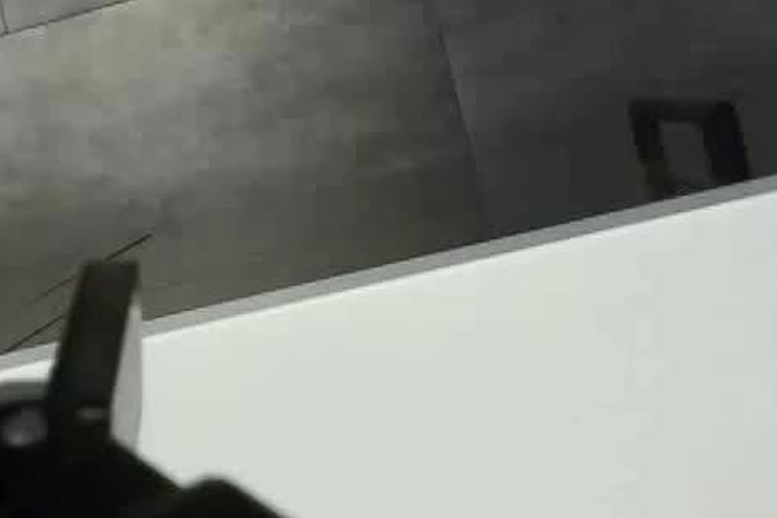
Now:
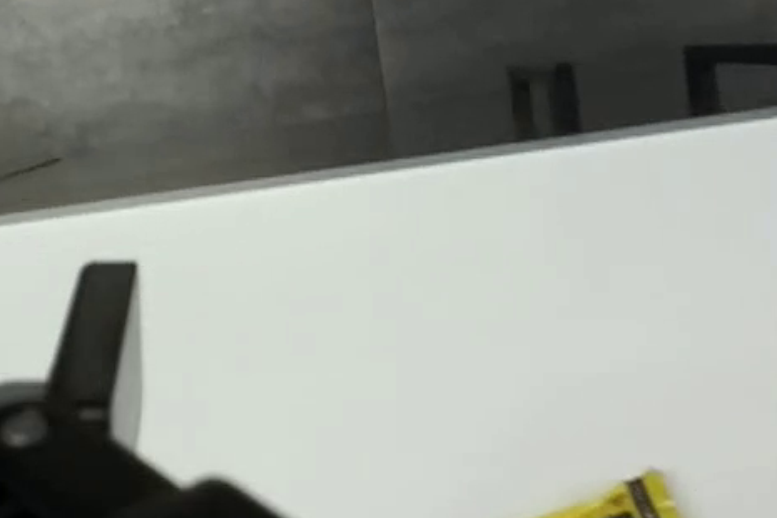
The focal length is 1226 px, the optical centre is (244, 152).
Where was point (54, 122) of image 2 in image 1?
[135, 197]
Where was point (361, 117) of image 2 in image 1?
[445, 163]
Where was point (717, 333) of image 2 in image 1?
out of view
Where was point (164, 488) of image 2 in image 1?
on the gripper
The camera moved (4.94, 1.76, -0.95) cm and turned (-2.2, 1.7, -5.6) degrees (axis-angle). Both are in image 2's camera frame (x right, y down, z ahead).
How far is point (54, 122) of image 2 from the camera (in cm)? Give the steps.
Same point in image 1: (135, 197)
Lens distortion: small
With the camera's turn undone = (135, 197) rotated by (2.2, -1.7, 5.6) degrees = (97, 137)
Disparity in x = 97 - 54 = 43 px
Pixels from centre = 97 - 244 = -147 px
Depth = (focal length · move right - pixels from centre · move ahead) / disparity = (1226 · 4.94 - (-147) · (-0.95)) / 43 = (6056.44 - 139.65) / 43 = 5916.79 / 43 = 137.6 cm
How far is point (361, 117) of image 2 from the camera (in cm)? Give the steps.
Same point in image 1: (445, 163)
Lens distortion: small
With the camera's turn undone = (445, 163) rotated by (2.2, -1.7, 5.6) degrees = (408, 134)
Disparity in x = 408 - 361 = 47 px
Pixels from centre = 408 - 244 = 164 px
Depth = (focal length · move right - pixels from centre · move ahead) / disparity = (1226 · 4.94 - 164 · (-0.95)) / 47 = (6056.44 - (-155.8)) / 47 = 6212.24 / 47 = 132.2 cm
